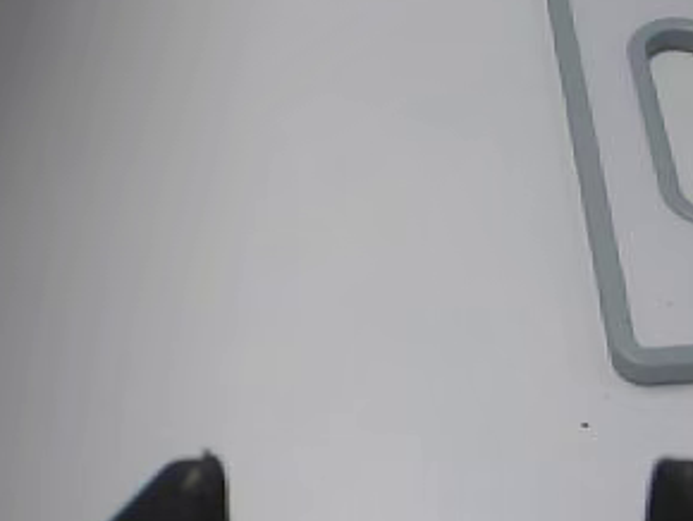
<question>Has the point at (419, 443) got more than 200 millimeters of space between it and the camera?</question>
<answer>yes</answer>
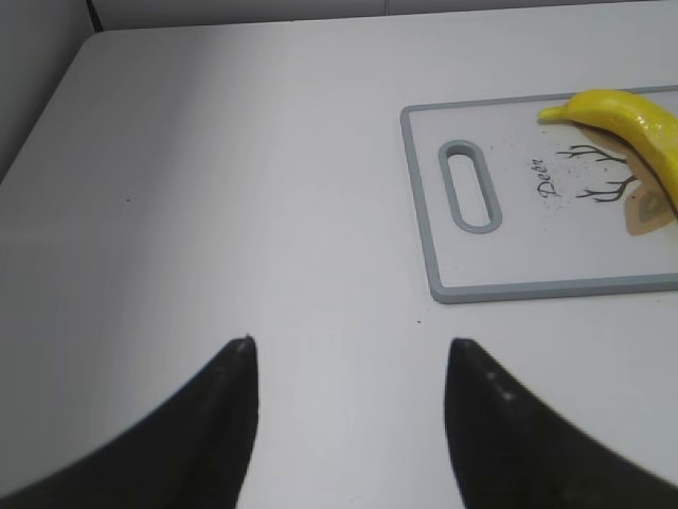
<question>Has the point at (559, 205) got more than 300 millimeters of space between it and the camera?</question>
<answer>yes</answer>
